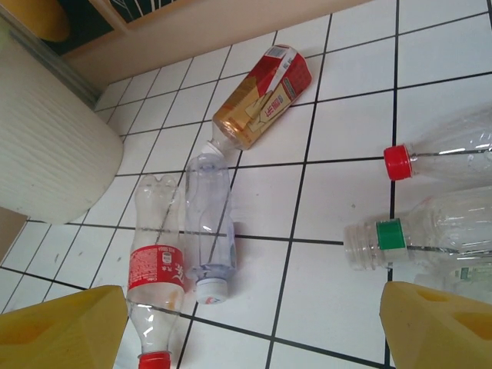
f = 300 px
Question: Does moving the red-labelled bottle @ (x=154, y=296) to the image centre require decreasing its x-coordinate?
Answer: no

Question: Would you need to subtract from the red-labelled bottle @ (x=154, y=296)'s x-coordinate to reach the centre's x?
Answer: no

